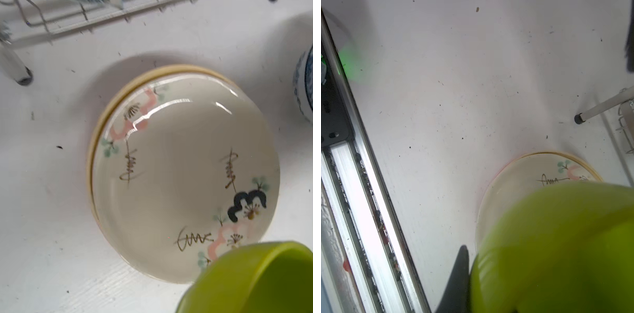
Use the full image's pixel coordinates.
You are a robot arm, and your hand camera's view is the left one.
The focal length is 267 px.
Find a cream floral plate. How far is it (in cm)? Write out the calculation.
Pixel: (184, 173)
Endpoints: (96, 221), (264, 118)
Size in the image = √((264 - 96)² + (221 - 118)²) = 197 px
Real size ≈ 19.9 cm
Distance from the camera = focal length · real size / size in the image = 267 · 19.9 / 197 = 27.0 cm
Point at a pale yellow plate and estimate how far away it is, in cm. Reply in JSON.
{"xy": [103, 137], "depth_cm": 24.5}
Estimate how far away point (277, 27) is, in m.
0.34
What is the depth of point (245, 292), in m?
0.10
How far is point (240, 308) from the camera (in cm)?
10.3
